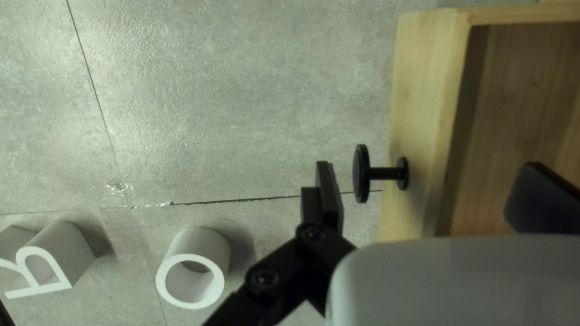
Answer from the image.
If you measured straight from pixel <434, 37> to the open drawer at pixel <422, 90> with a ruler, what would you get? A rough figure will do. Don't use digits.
Two centimetres

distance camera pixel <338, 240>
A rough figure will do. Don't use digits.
Ten centimetres

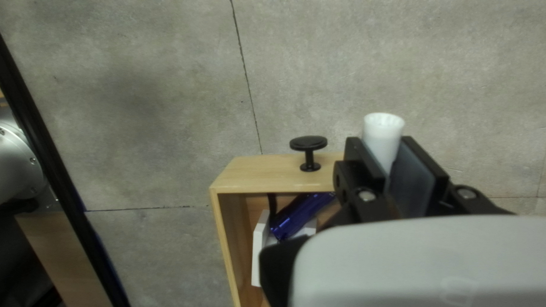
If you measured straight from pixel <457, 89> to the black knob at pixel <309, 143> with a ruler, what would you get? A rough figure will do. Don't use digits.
Eighteen centimetres

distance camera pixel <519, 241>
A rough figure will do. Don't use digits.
Eight centimetres

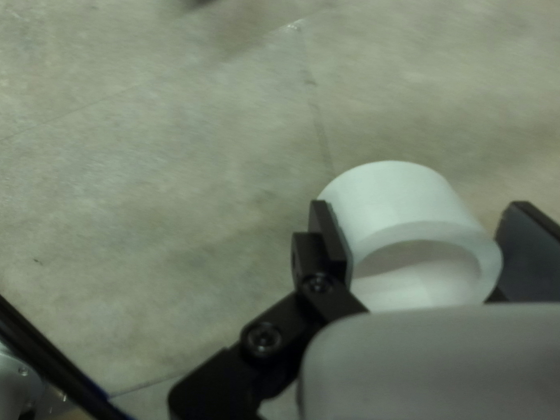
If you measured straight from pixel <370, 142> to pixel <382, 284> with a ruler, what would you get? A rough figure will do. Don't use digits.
Sixteen centimetres

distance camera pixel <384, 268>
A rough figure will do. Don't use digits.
Nineteen centimetres

